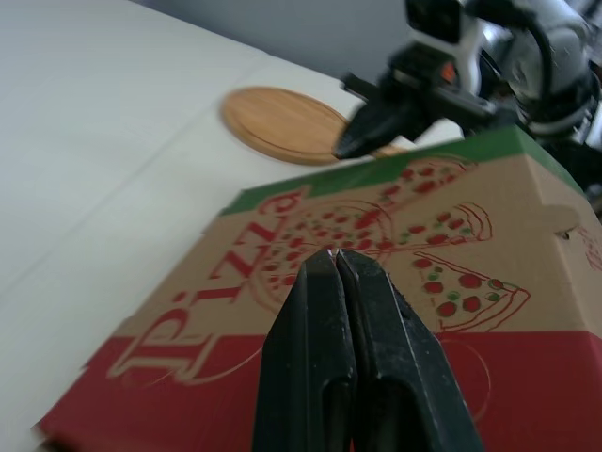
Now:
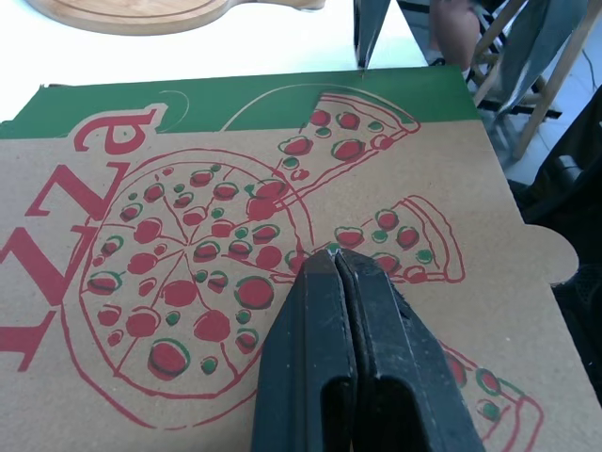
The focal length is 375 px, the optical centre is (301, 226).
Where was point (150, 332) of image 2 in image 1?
hidden
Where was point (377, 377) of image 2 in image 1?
on the gripper
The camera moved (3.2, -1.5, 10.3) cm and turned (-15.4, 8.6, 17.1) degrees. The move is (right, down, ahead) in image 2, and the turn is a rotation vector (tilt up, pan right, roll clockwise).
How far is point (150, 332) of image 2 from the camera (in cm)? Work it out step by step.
Match in image 1: hidden, so can't triangulate
Estimated depth ≈ 9.6 cm
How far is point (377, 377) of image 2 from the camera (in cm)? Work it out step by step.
Match in image 1: it moves with the camera, so can't triangulate
Estimated depth ≈ 5.7 cm
